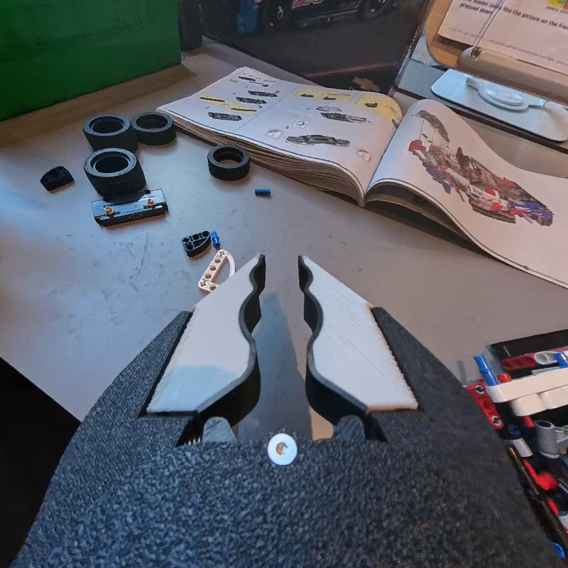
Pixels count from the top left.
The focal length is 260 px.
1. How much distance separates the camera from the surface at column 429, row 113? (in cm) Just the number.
30.4
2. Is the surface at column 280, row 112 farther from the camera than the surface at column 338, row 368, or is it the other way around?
surface at column 280, row 112
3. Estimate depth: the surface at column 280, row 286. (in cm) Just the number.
20.3
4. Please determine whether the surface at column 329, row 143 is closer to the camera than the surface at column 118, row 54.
Yes
